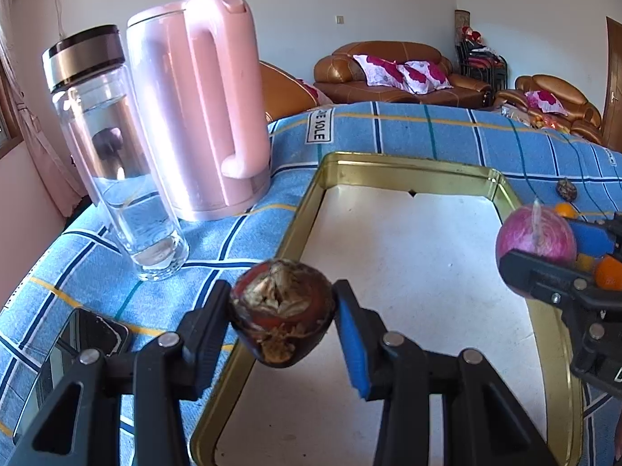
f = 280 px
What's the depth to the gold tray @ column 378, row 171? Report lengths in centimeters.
It's 27.5cm away.
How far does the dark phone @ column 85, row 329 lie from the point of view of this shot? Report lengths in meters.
Around 0.174m.
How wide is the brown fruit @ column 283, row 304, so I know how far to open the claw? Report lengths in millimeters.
That'd be about 41mm.
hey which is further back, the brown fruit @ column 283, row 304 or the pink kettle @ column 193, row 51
That would be the pink kettle.
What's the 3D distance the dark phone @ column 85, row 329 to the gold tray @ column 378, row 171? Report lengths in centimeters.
31.9cm or so.
